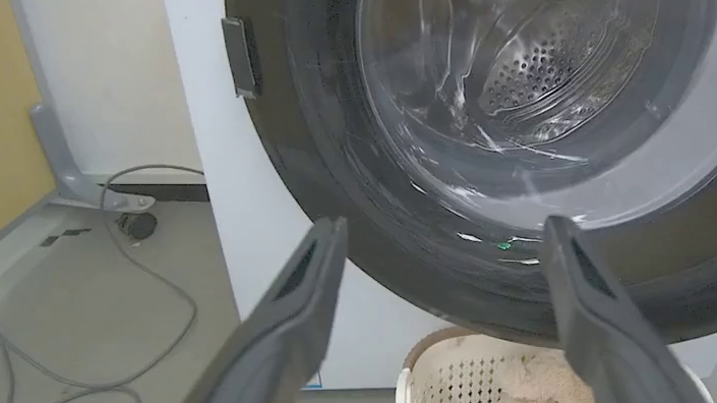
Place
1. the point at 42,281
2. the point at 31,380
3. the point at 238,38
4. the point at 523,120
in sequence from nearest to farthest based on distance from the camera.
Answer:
the point at 238,38, the point at 523,120, the point at 31,380, the point at 42,281

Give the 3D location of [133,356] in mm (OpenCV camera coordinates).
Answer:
(-334, 235, 820)

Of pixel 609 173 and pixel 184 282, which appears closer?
pixel 609 173

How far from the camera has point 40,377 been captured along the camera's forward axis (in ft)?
2.650

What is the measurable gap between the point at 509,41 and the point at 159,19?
0.763 meters

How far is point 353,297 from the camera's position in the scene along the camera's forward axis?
58.4cm

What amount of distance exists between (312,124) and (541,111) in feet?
0.767

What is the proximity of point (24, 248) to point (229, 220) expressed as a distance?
74.7 cm

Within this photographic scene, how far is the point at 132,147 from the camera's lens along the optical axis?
116.2cm

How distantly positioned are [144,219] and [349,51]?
796 mm

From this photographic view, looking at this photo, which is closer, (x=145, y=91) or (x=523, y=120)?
(x=523, y=120)

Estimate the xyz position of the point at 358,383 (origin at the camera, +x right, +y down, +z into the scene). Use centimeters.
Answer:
(0.1, 24.0, 66.6)

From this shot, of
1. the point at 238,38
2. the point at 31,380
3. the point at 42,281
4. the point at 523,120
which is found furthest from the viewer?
the point at 42,281

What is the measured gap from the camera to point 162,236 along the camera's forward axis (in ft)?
3.614

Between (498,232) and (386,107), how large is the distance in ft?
0.545

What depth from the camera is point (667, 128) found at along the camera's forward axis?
449mm

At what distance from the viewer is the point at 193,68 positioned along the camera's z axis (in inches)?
18.33

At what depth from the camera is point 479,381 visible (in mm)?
590

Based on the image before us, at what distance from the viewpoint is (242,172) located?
0.514 m

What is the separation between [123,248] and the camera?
106.3 cm

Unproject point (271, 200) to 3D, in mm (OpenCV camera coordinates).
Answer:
(-86, 0, 529)

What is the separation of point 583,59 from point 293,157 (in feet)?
0.972

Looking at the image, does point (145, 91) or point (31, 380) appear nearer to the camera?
point (31, 380)
